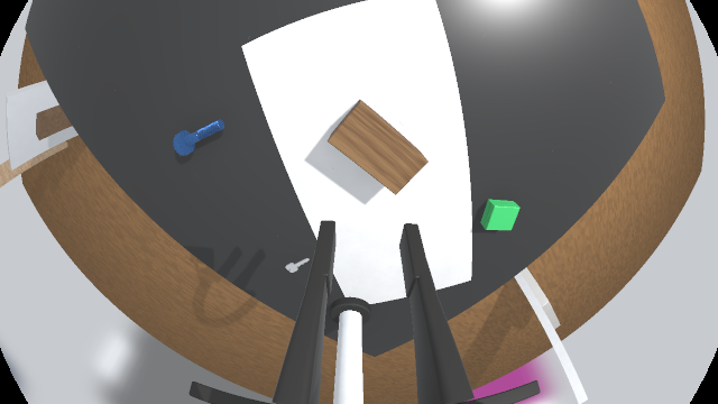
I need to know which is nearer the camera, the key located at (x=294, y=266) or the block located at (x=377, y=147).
The block.
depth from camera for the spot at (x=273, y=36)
~252 mm.
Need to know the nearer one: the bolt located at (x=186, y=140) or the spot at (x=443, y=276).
The bolt located at (x=186, y=140).
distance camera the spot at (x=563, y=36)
~223 mm.
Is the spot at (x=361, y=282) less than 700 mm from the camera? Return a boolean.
True
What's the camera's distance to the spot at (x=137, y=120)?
~291 mm.
